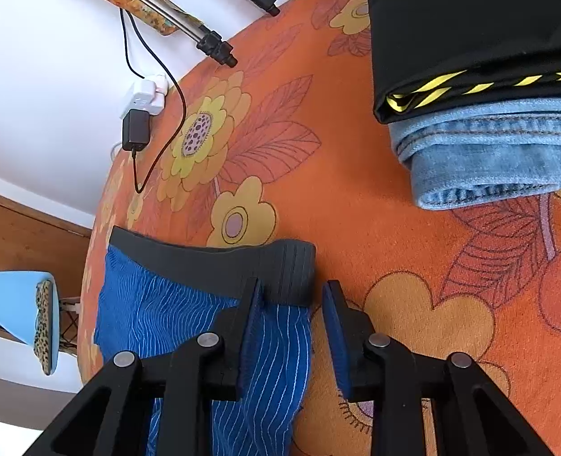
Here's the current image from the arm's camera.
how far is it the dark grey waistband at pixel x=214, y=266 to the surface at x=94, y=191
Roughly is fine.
I'd say 132 centimetres.
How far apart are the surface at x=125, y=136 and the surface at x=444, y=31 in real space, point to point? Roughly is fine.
The distance is about 47 centimetres.
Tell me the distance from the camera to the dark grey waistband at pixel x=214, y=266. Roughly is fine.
About 18 centimetres.
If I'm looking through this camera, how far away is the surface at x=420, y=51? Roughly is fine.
I'd say 7 centimetres.
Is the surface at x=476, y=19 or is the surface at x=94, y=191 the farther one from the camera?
Probably the surface at x=94, y=191.
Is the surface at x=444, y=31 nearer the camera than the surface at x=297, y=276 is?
Yes
